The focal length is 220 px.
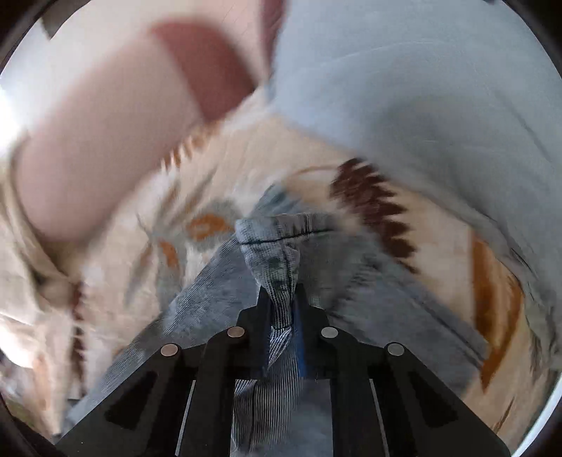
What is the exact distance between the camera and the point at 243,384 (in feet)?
0.379

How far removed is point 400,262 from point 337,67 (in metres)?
0.199

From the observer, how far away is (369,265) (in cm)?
14.1

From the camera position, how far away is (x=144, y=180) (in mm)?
251

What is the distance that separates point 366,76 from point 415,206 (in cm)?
13.4

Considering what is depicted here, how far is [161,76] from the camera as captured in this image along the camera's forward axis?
0.195m

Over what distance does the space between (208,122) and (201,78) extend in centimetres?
7.0

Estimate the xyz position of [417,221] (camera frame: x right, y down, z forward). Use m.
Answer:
(0.115, -0.011, 0.154)

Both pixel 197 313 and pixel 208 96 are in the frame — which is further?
pixel 208 96

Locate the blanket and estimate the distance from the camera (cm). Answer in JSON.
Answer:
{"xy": [141, 246], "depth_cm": 19.2}

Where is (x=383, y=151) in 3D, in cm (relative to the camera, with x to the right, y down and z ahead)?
(10.6, -8.5, 19.1)

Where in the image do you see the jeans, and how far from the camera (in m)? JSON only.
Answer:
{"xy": [278, 253], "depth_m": 0.110}

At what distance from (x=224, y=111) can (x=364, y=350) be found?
321 millimetres

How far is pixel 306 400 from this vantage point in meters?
0.106

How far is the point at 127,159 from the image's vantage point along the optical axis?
22.4 cm

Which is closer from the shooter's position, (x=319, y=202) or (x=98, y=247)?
(x=319, y=202)

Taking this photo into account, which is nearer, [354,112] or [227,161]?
[354,112]

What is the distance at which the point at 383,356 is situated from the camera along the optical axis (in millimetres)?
62

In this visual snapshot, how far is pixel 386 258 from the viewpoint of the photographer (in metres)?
0.142
